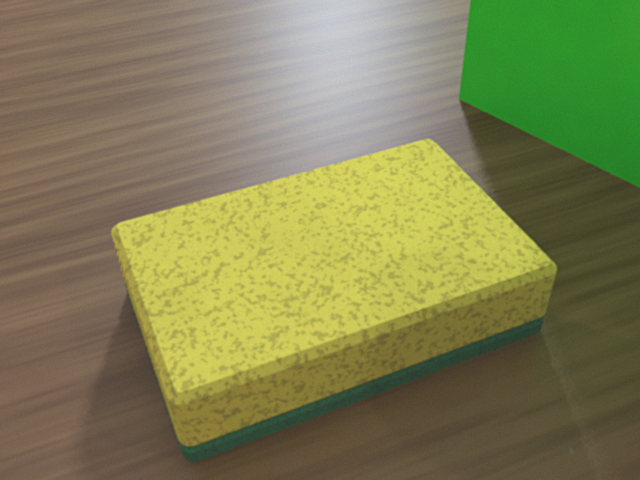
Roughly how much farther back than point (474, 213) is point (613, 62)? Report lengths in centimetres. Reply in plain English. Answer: Something like 3.6 cm.
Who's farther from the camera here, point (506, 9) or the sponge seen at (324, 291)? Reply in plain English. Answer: Probably point (506, 9).
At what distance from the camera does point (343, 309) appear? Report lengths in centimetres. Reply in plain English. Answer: The camera is 18.7 cm from point (343, 309).
